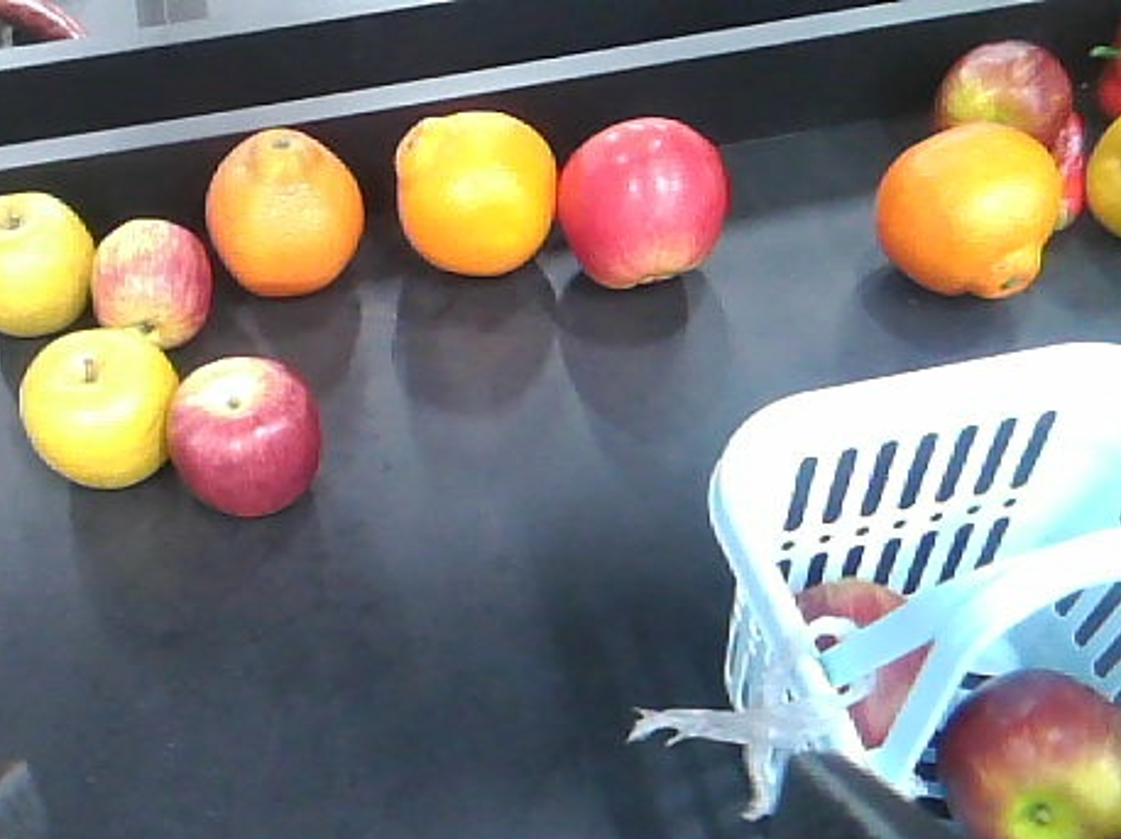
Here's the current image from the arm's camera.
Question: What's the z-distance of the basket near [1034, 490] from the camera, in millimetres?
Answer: 510 millimetres

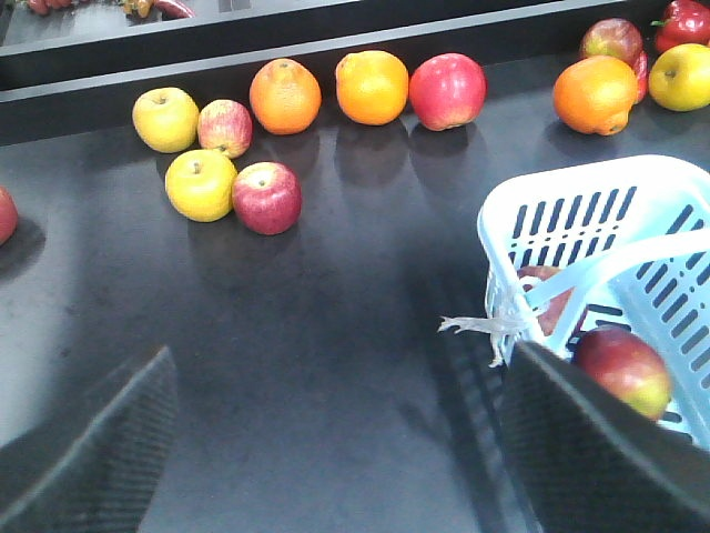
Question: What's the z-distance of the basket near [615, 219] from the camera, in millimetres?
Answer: 508 millimetres

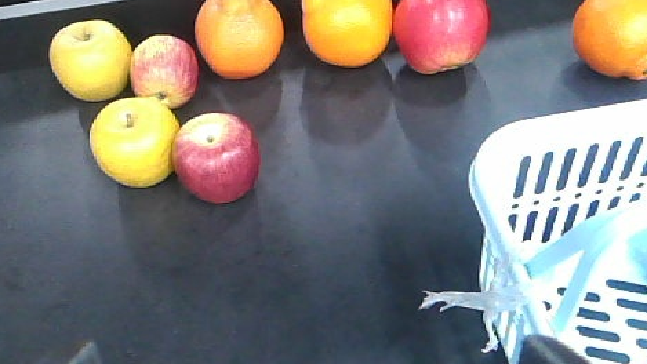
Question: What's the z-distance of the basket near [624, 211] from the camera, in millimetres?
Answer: 312 millimetres

